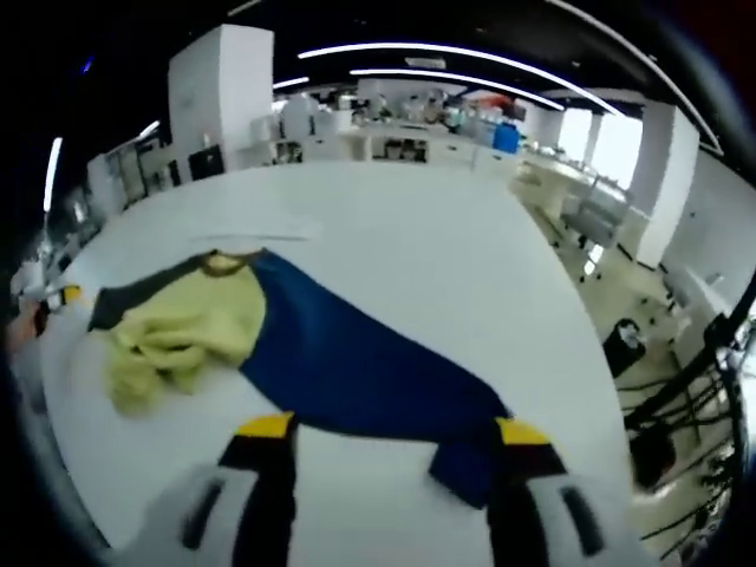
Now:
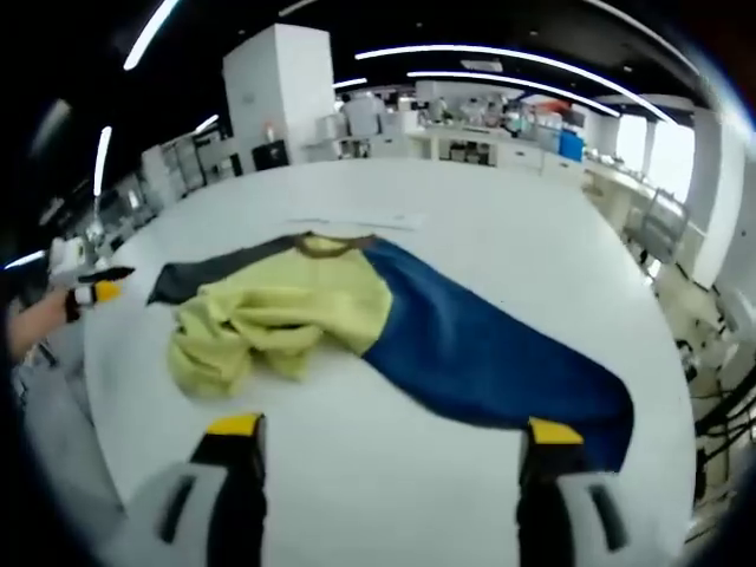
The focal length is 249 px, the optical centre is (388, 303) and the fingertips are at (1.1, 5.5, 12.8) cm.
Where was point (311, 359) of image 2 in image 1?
[202, 374]
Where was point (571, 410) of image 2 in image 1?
[437, 419]
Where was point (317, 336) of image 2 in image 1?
[199, 354]
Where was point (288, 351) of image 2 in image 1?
[181, 369]
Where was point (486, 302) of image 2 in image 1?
[361, 313]
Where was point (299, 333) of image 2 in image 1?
[186, 353]
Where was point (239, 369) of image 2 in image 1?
[150, 386]
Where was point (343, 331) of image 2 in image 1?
[220, 349]
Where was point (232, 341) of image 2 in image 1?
[140, 364]
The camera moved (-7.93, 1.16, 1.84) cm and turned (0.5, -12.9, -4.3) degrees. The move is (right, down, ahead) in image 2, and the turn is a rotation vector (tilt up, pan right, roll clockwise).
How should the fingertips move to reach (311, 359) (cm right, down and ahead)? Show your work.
Match in image 1: (202, 374)
Lens distortion: too large to triangulate
Depth by eye ≈ 21.5 cm
Right of the camera ≈ -7.0 cm
Down from the camera ≈ 5.1 cm
From the fingertips = (right, down, depth) − fingertips = (-7.0, 5.1, 21.5) − (1.1, 5.5, 12.8) = (-8.1, -0.4, 8.7) cm
Would the fingertips close on that exact spot? no
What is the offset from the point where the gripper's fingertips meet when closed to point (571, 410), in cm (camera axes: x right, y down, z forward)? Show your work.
Match in image 1: (437, 419)
Lens distortion: too large to triangulate
Depth by eye ≈ 14.8 cm
Right of the camera ≈ 14.8 cm
Down from the camera ≈ 8.7 cm
From the fingertips = (right, down, depth) − fingertips = (14.8, 8.7, 14.8) − (1.1, 5.5, 12.8) = (13.7, 3.2, 2.0) cm
Would the fingertips close on that exact spot? no
